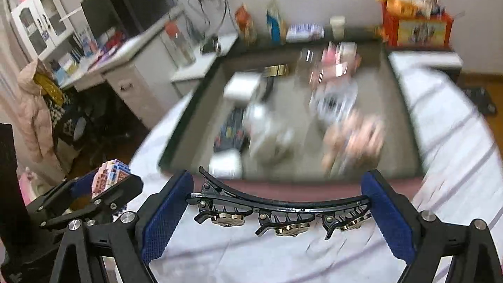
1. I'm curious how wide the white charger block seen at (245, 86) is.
About 6.2 cm.
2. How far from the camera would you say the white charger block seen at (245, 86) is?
About 30.8 cm.
